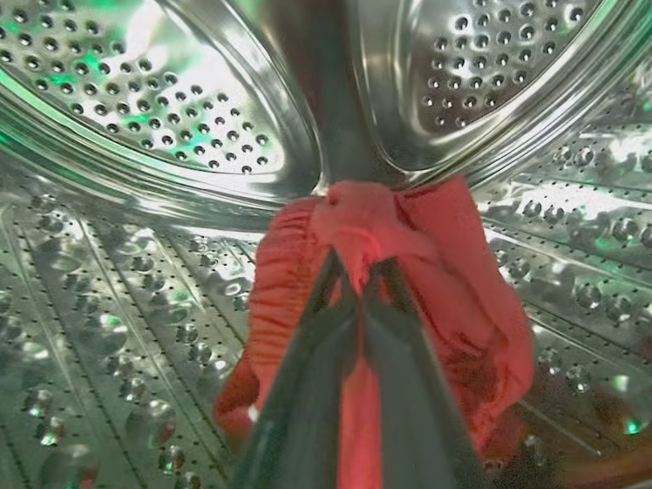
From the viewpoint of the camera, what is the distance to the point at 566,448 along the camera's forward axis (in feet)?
0.534

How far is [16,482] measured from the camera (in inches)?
6.76

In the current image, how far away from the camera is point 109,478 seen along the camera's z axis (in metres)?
0.185

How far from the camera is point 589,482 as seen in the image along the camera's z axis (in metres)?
0.146

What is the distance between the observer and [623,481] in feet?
0.456

